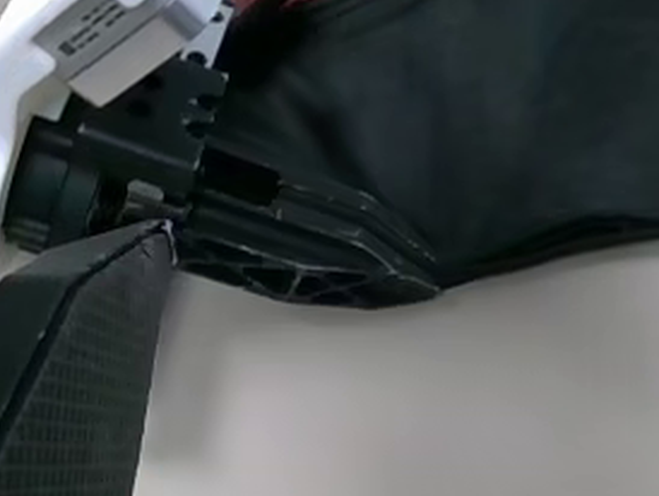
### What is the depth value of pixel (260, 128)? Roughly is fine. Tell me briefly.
Maybe 30 cm.

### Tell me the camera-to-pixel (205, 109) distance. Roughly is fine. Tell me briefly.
The camera is 24 cm from pixel (205, 109).

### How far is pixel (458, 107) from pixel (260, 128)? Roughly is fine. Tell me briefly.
roughly 6 cm

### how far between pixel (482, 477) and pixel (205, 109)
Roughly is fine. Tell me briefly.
11 cm

